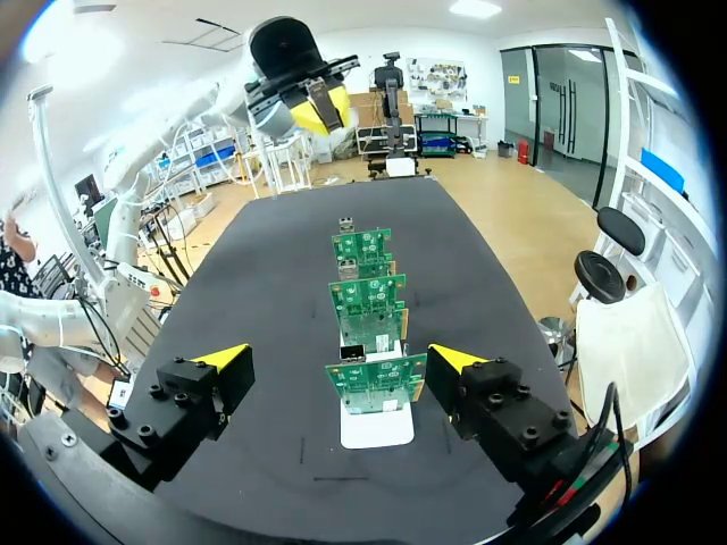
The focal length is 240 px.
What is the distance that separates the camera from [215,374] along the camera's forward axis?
70 millimetres

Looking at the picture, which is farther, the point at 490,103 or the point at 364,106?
the point at 490,103

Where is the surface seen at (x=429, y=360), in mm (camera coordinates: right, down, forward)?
(39, 46, 105)

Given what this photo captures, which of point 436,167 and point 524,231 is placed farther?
point 436,167

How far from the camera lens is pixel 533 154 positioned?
288.3cm

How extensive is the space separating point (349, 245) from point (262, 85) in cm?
22.2

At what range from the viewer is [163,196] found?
3957 millimetres

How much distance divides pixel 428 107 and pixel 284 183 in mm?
2700

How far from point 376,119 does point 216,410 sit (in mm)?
3578

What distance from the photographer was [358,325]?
9.43 inches

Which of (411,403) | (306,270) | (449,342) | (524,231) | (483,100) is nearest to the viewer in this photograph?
(411,403)

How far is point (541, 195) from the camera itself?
210.8 centimetres

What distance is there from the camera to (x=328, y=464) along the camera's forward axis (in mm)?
190

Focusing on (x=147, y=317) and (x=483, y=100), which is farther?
(x=483, y=100)

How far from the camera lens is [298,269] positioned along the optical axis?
1.531 ft

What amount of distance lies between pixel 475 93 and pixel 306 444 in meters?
4.829

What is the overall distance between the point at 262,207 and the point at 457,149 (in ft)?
12.465

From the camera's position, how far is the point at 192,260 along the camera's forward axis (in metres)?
2.081

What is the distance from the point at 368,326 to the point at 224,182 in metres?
4.997

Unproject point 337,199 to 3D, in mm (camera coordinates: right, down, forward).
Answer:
(-31, -196, 697)

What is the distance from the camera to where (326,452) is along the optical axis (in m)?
0.203

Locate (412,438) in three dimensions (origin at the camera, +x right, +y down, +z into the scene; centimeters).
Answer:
(7.0, 18.9, 20.3)

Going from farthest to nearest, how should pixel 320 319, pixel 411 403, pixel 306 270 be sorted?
pixel 306 270 → pixel 320 319 → pixel 411 403
